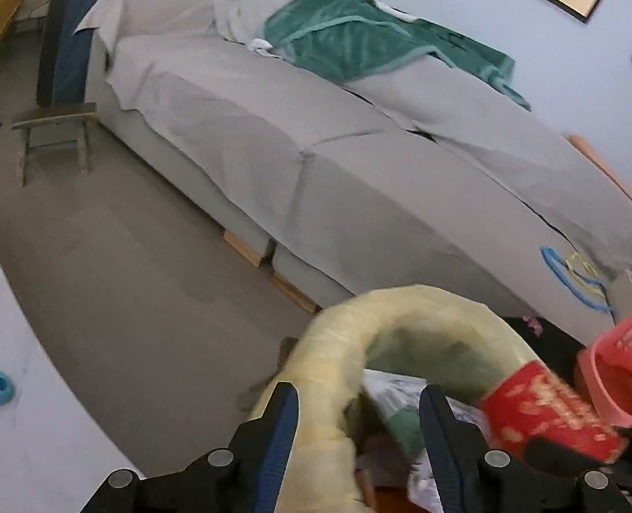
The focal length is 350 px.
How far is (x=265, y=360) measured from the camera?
77.1 cm

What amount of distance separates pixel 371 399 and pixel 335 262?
555 millimetres

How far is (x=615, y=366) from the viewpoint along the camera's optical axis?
323 mm

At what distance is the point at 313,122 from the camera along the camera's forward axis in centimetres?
82.8

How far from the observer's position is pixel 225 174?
87.5 centimetres

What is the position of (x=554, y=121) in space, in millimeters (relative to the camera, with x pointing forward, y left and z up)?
(1036, -893, 564)

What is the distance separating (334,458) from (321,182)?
24.94 inches

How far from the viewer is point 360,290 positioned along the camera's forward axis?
2.492 ft

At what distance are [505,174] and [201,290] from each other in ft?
3.294

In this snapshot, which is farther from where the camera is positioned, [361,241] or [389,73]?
[389,73]

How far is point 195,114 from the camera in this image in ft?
2.826

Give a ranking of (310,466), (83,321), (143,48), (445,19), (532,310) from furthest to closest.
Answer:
(445,19) → (143,48) → (83,321) → (532,310) → (310,466)

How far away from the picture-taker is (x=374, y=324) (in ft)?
0.706

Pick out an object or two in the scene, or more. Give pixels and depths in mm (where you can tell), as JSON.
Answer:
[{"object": "can", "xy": [541, 413], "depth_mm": 145}, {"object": "grey sofa", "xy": [355, 154], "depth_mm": 752}, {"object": "small stool", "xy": [56, 137]}, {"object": "yellow bag", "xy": [332, 369], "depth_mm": 177}]

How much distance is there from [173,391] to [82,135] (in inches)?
37.33

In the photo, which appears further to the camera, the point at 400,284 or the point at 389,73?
the point at 389,73

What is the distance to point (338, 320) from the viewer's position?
201 millimetres

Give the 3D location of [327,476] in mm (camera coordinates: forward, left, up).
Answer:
(131, -3, -96)
